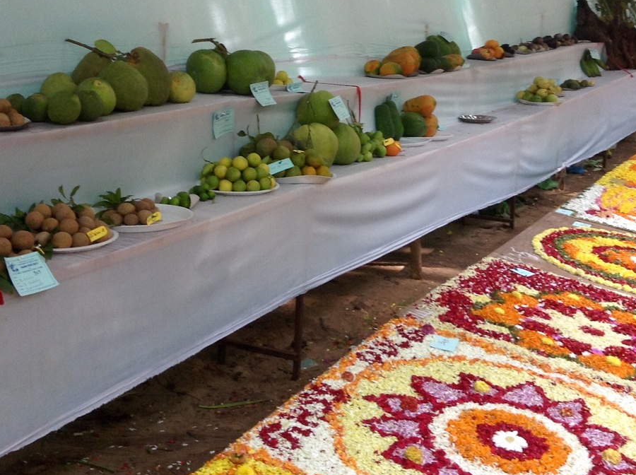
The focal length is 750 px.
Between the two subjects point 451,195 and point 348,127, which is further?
point 451,195

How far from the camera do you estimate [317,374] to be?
3496mm

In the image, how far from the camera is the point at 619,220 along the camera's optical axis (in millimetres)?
5748

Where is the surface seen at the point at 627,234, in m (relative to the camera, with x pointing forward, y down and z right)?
(5.46, -0.03, 2.30)

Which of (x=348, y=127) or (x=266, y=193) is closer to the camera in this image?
(x=266, y=193)

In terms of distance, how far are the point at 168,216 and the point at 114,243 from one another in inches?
14.5

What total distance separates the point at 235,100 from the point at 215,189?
52 cm

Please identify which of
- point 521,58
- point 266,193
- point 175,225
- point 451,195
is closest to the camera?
point 175,225

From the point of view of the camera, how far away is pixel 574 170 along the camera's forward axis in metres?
7.49

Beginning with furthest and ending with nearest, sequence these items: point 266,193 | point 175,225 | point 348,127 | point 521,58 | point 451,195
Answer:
point 521,58 > point 451,195 > point 348,127 > point 266,193 > point 175,225

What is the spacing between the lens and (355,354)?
352 cm

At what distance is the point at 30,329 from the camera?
224cm

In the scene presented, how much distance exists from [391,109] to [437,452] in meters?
2.38

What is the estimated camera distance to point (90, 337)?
8.06 feet

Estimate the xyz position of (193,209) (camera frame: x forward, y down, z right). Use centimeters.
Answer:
(310, -12, -51)

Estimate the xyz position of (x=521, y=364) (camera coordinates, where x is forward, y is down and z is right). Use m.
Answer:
(3.45, 0.58, 0.94)

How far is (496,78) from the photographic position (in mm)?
6130

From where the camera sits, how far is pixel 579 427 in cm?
297

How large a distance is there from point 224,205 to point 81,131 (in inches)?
25.7

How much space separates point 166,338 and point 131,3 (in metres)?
1.59

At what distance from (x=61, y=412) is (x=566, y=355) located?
7.52 ft

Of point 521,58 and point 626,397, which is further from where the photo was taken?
point 521,58

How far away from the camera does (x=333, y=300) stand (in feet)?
14.2
